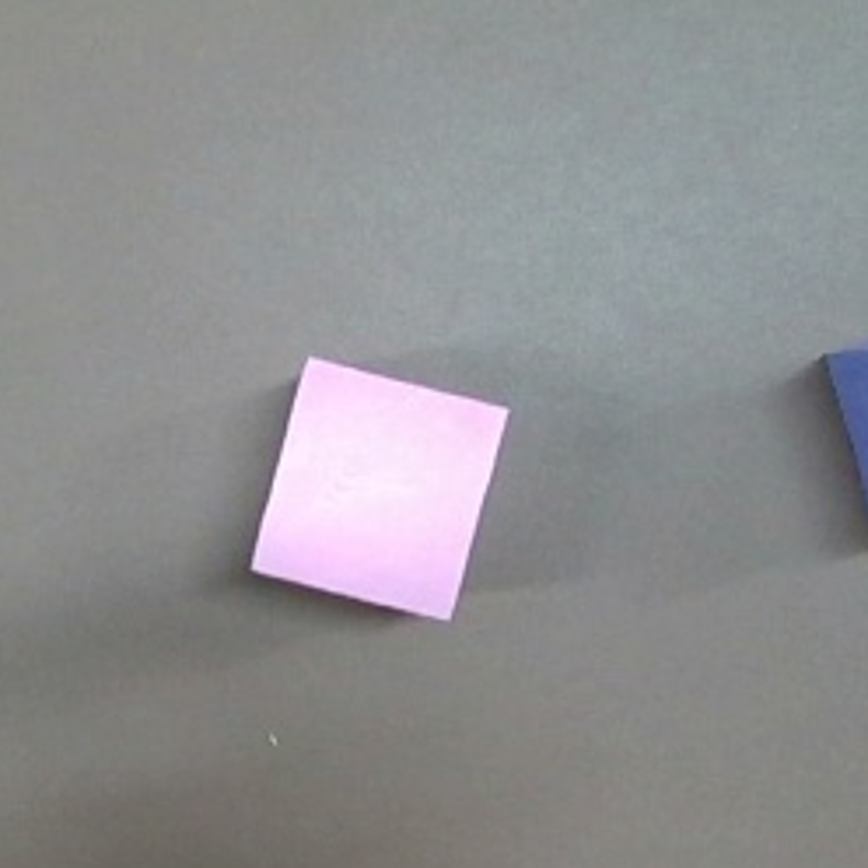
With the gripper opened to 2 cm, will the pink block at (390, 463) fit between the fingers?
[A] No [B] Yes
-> A
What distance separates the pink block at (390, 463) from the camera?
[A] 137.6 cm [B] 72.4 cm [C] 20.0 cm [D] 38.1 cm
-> D
